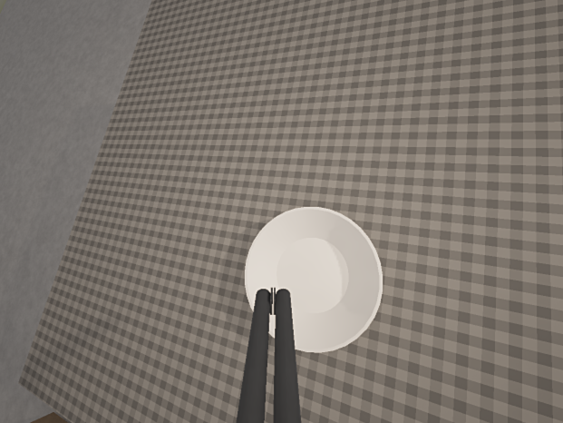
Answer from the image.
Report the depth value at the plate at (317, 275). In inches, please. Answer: 10.4 inches
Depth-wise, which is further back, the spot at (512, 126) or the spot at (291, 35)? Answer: the spot at (291, 35)
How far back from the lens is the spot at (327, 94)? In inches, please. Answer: 12.6 inches
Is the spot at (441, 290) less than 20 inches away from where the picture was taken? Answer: yes
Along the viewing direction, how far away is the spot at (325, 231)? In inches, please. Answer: 10.6 inches
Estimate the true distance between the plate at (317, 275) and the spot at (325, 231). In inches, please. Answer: 2.0 inches
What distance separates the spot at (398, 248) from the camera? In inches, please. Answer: 9.8 inches
